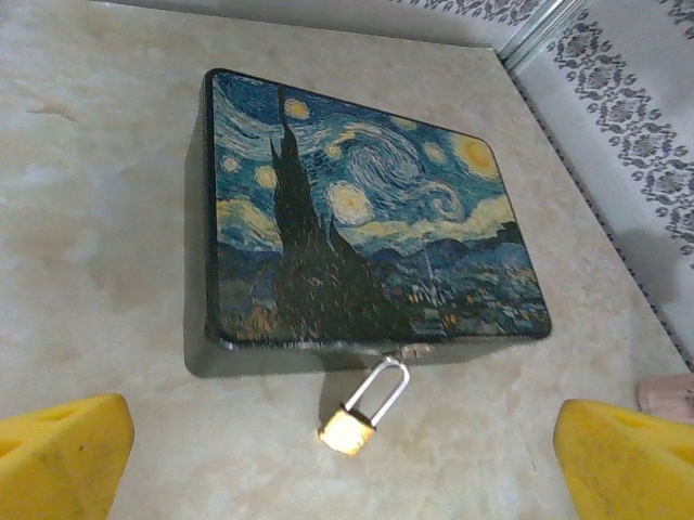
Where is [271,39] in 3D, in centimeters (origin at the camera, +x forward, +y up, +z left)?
(42.8, 22.6, 6.9)

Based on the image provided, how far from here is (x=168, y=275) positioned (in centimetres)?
28.3

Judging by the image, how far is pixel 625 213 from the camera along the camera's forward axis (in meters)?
0.618

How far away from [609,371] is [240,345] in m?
0.429

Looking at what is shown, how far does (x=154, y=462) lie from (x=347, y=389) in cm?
13.2

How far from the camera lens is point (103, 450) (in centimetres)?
8.4

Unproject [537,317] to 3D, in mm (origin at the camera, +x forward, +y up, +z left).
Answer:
(303, -39, -141)

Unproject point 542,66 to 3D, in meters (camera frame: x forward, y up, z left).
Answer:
(0.672, 0.314, -0.323)

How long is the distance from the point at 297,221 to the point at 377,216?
5.7 cm

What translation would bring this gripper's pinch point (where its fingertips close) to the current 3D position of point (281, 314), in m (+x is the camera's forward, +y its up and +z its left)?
(0.120, 0.009, 0.030)

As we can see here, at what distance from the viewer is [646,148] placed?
58.1 centimetres

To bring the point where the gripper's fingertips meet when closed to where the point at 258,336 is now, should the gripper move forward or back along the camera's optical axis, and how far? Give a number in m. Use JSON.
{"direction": "forward", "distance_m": 0.110}

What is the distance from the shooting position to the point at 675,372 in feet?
1.669

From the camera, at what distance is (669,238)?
0.579m

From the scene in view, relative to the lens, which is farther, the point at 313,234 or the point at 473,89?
the point at 473,89

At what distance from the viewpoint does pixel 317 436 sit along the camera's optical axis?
0.284 m

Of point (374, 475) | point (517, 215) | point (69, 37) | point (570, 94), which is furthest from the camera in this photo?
point (570, 94)

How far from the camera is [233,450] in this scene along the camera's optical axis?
257mm

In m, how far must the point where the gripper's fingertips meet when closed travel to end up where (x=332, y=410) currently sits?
0.213

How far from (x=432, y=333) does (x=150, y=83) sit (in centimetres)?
29.1

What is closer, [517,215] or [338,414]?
[338,414]

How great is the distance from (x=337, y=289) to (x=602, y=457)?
166 millimetres

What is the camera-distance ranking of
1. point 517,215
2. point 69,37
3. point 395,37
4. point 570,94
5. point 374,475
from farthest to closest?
point 570,94, point 395,37, point 517,215, point 69,37, point 374,475

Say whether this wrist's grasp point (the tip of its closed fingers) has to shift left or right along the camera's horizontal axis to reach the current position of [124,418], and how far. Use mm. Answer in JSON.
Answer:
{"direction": "left", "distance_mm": 48}

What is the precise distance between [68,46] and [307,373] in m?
0.304

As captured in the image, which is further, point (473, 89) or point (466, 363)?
point (473, 89)

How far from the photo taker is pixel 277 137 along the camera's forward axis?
26.1 cm
